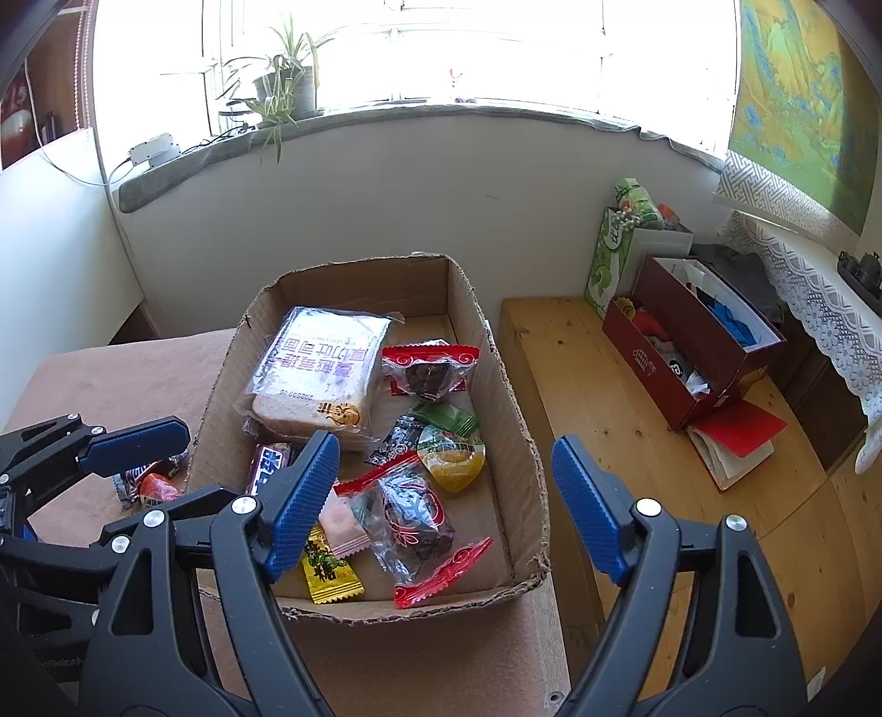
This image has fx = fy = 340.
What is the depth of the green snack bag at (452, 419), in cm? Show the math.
Physical span ≈ 4.6 cm
Edges: (417, 404), (475, 429)
Span in pixels = √((475 − 417)² + (429 − 404)²) = 63 px
Distance from the camera = focal length × physical span / span in pixels = 340 × 4.6 / 63 = 24.8 cm
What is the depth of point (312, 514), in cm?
8.4
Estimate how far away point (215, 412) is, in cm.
17.1
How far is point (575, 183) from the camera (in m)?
0.61
